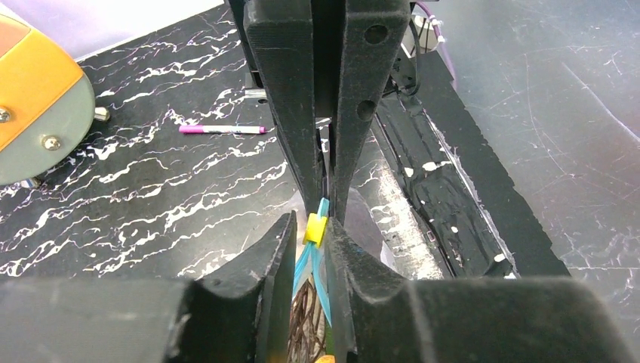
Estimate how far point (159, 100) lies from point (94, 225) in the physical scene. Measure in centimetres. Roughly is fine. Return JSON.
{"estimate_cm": 23}
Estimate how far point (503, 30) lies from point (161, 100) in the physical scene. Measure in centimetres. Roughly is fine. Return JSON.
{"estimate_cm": 57}
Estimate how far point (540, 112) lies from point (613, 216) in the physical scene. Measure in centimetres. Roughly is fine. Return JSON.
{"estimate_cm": 16}
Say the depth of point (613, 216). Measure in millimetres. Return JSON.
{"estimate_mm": 382}
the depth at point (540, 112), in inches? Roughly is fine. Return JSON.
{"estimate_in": 18}
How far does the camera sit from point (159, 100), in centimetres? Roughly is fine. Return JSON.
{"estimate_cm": 56}
